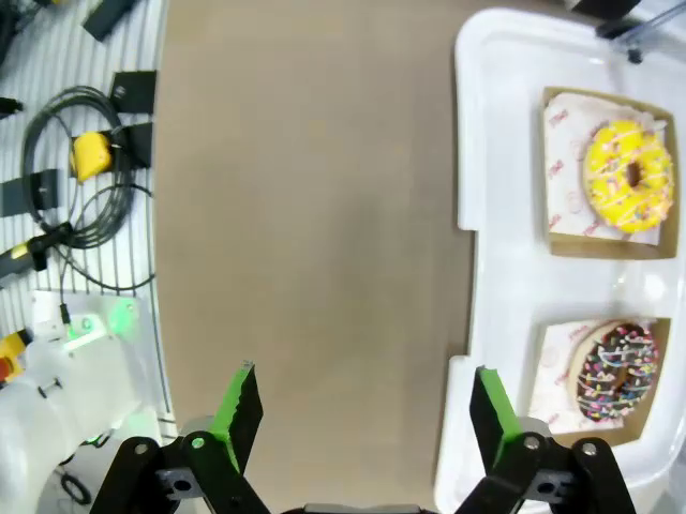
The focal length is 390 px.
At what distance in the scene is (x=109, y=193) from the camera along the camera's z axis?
449mm

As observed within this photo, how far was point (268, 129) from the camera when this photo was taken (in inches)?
11.66

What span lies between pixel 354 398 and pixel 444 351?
8.8 cm

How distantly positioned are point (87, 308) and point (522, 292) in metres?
0.545

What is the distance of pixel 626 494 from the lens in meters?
0.061

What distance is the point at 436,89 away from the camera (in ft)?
0.924

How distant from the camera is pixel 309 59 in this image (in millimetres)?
285

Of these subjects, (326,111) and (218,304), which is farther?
(218,304)

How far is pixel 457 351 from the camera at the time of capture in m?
0.312

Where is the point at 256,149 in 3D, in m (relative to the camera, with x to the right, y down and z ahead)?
(-0.070, -0.093, 0.299)

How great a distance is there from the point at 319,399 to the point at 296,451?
0.063 meters

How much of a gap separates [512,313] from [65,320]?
0.534 meters

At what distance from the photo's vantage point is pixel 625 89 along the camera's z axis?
0.259 m

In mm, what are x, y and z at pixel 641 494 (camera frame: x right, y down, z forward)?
(376, 290, 322)

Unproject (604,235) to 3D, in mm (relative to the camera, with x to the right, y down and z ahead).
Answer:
(225, -26, 283)

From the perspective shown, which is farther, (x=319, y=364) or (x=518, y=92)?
(x=319, y=364)

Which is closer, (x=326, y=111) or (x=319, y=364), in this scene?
(x=326, y=111)

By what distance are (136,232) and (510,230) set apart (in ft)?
1.463

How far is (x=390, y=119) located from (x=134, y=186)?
0.351m

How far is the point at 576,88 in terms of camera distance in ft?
0.863

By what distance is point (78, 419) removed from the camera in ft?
1.164
